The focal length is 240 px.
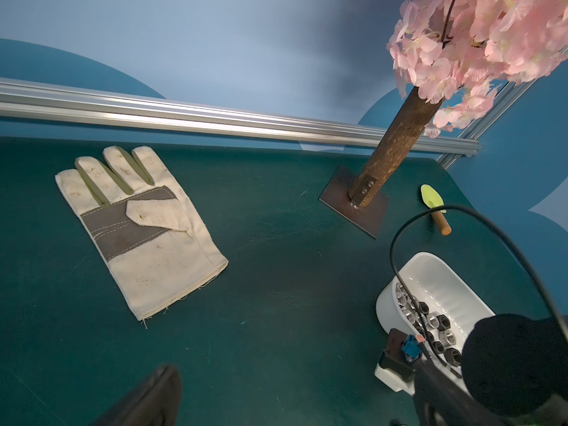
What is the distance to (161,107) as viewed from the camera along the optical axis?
372mm

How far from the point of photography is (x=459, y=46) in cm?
26.7

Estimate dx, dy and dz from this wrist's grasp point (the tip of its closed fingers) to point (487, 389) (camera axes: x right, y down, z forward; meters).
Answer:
(0.124, 0.048, 0.046)

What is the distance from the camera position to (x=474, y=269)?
1.643 ft

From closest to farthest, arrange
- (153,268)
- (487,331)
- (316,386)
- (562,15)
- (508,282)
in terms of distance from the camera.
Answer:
(487,331), (562,15), (316,386), (153,268), (508,282)

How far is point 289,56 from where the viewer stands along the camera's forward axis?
40.4 cm

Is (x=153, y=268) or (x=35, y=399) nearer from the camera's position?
(x=35, y=399)

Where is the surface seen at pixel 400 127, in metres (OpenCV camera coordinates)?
(0.184, -0.123, 0.371)

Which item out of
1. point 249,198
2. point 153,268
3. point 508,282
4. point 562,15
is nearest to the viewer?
point 562,15

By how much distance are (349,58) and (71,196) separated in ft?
1.542

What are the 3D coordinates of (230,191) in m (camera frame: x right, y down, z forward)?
(-0.090, -0.032, 0.419)

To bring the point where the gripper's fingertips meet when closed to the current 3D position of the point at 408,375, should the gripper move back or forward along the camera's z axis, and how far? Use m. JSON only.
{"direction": "forward", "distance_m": 0.114}

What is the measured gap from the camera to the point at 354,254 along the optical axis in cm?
42.2

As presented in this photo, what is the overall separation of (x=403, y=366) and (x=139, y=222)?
355mm

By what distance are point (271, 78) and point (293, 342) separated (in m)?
0.394

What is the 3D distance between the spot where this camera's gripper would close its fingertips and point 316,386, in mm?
249

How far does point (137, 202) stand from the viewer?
0.350 metres

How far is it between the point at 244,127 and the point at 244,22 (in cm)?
13.4

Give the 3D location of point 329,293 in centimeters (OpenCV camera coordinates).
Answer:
(7.2, 11.9, 36.5)

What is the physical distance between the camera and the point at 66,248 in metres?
0.300

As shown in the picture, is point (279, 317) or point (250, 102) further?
point (250, 102)

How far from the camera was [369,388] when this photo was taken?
30.3cm

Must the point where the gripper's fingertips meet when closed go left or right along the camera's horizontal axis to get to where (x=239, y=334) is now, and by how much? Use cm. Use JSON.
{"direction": "left", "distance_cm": 6.0}

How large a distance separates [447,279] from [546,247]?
1.300ft

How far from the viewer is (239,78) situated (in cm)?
41.0

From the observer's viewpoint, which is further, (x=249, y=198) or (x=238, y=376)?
(x=249, y=198)

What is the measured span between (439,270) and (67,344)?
0.521m
